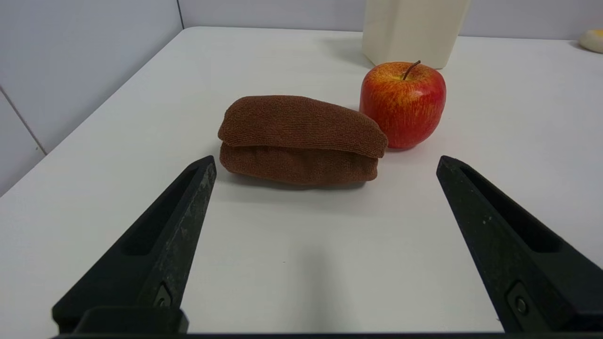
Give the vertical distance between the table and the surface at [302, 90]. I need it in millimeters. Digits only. 0
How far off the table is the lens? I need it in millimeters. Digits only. 181
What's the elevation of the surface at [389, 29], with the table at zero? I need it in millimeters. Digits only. 60
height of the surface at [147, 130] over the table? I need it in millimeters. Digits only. 0
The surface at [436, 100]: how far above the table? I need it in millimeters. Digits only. 58
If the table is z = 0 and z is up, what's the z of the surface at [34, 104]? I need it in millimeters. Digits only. 40
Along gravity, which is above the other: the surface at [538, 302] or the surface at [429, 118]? surface at [538, 302]
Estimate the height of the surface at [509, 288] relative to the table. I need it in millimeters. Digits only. 105
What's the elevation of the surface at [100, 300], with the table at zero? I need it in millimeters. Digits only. 118
